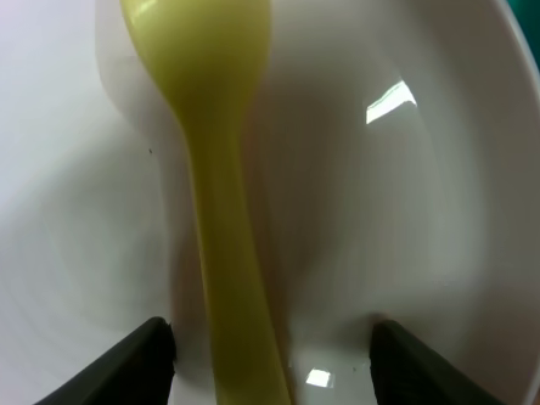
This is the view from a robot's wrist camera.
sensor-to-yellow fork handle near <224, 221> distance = 0.09 meters
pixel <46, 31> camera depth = 0.09 meters
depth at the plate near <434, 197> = 0.09 meters
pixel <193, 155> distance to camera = 0.09 meters
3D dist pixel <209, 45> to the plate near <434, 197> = 0.06 meters
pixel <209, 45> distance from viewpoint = 0.08 meters
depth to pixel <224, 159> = 0.09 meters
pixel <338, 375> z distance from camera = 0.10 meters
